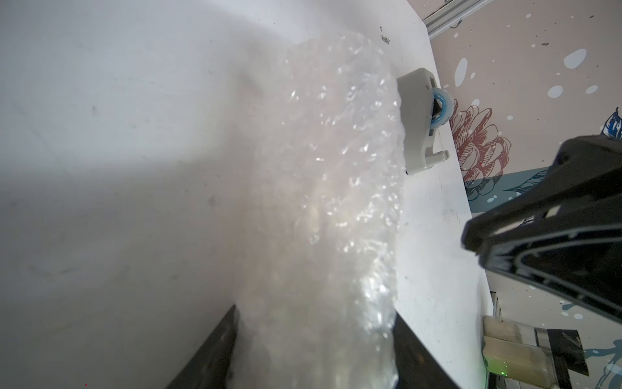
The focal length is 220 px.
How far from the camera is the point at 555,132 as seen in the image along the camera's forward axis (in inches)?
19.48

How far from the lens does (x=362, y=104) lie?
0.08m

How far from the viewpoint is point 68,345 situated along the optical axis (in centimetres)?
6.7

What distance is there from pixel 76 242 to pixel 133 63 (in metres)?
0.07

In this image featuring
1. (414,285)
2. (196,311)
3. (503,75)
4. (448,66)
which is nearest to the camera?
(196,311)

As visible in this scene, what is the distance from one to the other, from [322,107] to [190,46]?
0.08 metres

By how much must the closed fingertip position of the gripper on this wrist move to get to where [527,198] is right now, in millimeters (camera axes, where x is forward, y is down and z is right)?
(7, -47, 102)

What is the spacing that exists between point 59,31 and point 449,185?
535 millimetres

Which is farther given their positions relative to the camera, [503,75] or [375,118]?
[503,75]

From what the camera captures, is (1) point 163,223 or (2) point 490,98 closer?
(1) point 163,223

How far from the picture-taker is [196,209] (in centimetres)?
9.7

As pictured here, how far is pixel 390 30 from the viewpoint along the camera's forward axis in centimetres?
35.5

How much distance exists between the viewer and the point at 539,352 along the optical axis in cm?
36.3

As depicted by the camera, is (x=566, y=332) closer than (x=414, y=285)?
No

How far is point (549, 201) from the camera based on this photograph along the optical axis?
0.10 metres

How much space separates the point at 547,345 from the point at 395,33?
556 mm

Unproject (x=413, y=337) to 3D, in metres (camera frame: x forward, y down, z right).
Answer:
(0.073, 0.047, 0.035)

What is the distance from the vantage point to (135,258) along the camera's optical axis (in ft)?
0.26

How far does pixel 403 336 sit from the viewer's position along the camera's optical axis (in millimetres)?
75

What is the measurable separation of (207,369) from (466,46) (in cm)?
80.5

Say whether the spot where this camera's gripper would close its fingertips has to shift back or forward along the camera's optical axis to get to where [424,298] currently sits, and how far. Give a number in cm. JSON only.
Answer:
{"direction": "forward", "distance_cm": 16.9}

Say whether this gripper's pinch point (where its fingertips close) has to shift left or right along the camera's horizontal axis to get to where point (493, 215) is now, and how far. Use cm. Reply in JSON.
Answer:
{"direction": "right", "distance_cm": 8.6}

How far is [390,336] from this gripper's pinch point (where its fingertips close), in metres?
0.04

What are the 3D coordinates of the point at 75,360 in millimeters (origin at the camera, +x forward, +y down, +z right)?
(68, 50, -73)

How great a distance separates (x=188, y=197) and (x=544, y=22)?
0.78 metres

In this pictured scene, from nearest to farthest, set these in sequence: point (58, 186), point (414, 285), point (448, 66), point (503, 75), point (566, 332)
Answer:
1. point (58, 186)
2. point (414, 285)
3. point (566, 332)
4. point (503, 75)
5. point (448, 66)

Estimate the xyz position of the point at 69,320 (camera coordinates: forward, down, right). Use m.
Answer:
(0.068, 0.038, -0.075)
